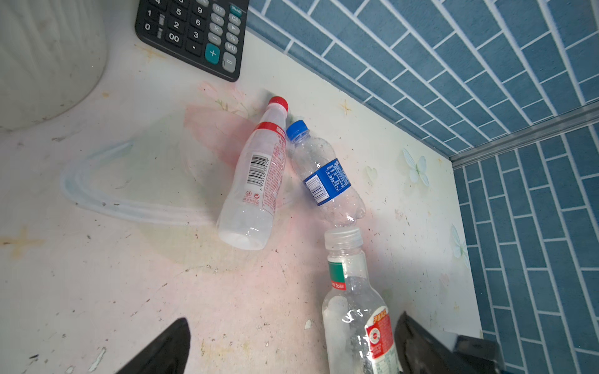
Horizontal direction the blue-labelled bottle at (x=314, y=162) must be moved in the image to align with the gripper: left.
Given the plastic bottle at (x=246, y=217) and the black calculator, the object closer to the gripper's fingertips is the plastic bottle.
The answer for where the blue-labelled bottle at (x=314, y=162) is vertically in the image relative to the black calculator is down.
